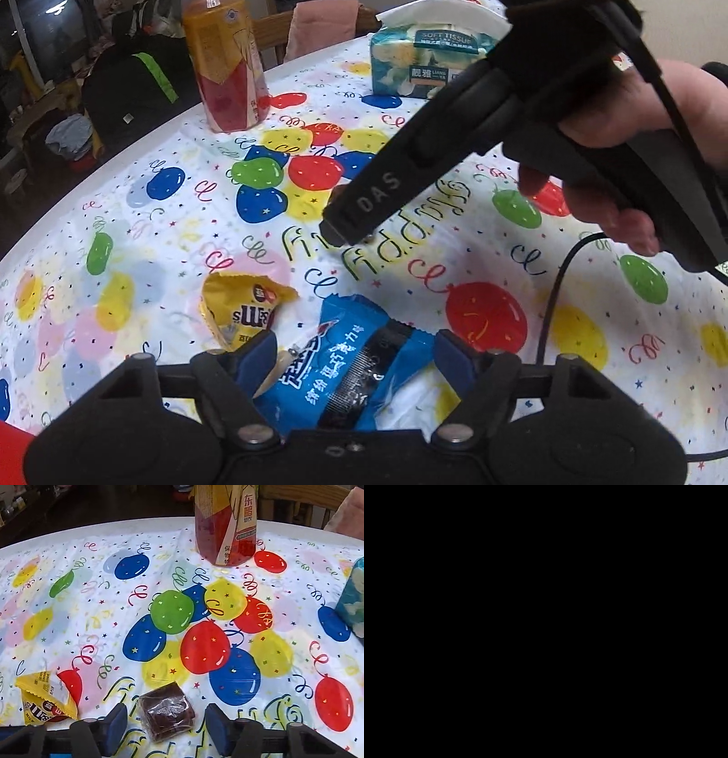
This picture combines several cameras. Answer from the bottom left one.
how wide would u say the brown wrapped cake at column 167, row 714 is 33 mm
